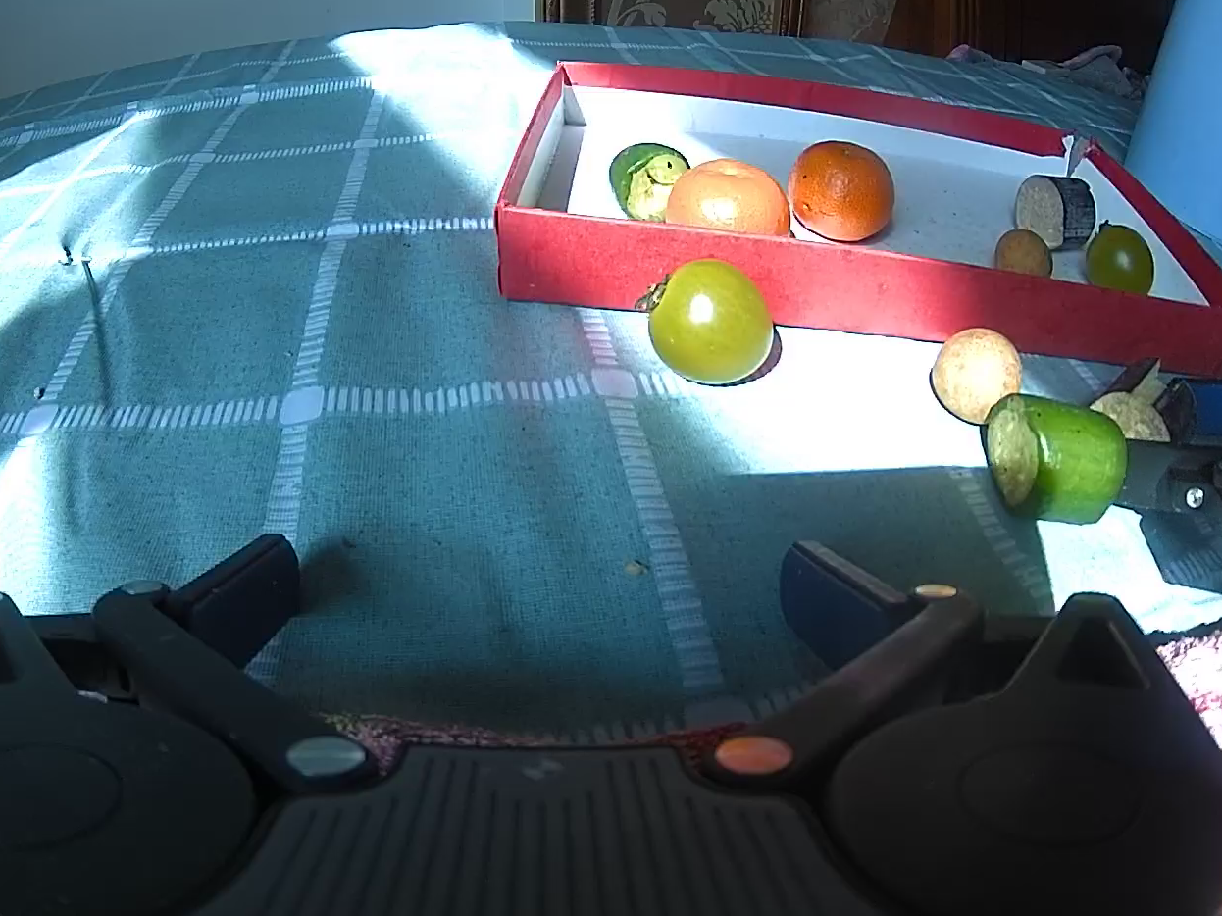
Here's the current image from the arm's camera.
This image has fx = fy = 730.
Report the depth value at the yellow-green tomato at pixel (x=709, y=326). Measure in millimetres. 191 millimetres
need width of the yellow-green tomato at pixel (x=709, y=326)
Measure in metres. 0.033 metres
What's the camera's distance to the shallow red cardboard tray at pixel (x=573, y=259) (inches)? 8.8 inches
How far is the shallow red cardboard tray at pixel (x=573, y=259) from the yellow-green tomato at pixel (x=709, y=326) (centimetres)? 5.3 centimetres
